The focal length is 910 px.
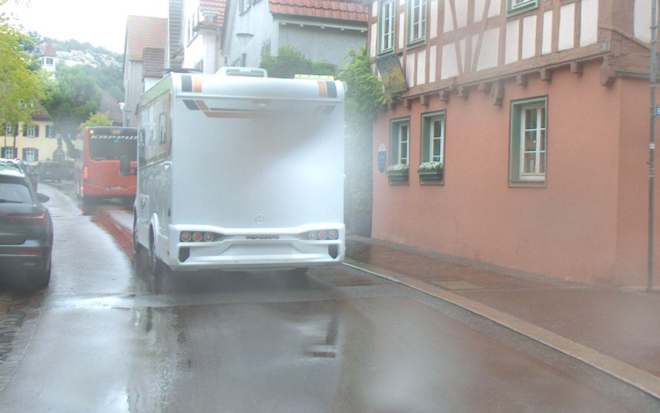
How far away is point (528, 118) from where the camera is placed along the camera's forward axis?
1438 cm

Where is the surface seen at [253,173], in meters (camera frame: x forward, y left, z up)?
(11.21, 0.93, 0.38)

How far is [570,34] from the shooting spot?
12675 millimetres

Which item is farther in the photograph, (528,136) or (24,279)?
(528,136)

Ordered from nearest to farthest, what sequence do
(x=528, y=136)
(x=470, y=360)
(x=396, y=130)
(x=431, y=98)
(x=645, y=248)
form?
(x=470, y=360), (x=645, y=248), (x=528, y=136), (x=431, y=98), (x=396, y=130)

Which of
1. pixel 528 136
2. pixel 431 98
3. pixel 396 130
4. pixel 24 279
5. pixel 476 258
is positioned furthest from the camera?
pixel 396 130

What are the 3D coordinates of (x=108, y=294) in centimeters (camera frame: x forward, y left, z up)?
(1130, 267, -101)

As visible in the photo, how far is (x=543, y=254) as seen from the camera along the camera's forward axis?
1356 centimetres

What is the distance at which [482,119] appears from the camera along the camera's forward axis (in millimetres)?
15405

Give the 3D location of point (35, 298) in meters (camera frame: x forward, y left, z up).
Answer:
(11.06, 3.46, -1.03)

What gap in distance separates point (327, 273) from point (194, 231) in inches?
66.4

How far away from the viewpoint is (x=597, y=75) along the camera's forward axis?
40.4 feet

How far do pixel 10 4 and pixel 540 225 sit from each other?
1685 cm

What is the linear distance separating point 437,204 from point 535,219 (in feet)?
11.4

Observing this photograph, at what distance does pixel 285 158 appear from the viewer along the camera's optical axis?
11.3 m

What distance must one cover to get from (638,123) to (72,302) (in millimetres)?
7507

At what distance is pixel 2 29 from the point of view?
23.9 meters

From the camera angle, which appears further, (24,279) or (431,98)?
(431,98)

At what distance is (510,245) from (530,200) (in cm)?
86

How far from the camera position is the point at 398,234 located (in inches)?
746

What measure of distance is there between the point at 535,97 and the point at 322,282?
4599 millimetres

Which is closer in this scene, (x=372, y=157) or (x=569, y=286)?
(x=569, y=286)

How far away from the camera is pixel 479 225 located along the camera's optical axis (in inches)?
609
